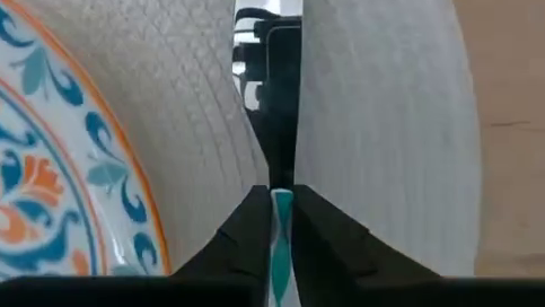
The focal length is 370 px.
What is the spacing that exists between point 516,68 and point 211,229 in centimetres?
10.0

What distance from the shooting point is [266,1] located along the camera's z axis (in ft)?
0.313

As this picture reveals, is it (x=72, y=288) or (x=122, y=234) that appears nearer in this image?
(x=72, y=288)

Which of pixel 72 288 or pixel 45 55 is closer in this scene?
pixel 72 288

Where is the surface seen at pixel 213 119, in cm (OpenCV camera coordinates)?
(-1.8, -1.0, 10.8)

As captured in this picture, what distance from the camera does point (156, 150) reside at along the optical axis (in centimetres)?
11.0

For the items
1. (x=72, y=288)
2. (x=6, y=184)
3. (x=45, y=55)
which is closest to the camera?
(x=72, y=288)

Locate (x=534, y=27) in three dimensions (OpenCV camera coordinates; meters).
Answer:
(0.069, -0.034, 0.100)

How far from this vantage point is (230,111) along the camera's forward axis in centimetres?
10.7

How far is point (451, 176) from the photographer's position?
0.111 meters

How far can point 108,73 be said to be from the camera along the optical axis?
0.105 metres

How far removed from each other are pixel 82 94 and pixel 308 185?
7.1 cm

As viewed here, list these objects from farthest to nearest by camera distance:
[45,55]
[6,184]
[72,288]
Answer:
1. [6,184]
2. [45,55]
3. [72,288]

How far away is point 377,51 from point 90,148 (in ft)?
0.285

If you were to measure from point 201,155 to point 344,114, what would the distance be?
4.4cm

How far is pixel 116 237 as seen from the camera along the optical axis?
0.114m

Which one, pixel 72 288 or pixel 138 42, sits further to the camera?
pixel 138 42

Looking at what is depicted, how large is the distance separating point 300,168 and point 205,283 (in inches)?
3.18

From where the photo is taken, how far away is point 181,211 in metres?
0.115

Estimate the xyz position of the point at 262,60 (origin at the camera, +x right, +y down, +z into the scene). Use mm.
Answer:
(-3, -26, 99)

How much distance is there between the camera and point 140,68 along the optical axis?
10.5 cm

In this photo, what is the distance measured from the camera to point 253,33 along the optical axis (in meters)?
0.098

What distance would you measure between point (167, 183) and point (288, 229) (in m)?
0.041
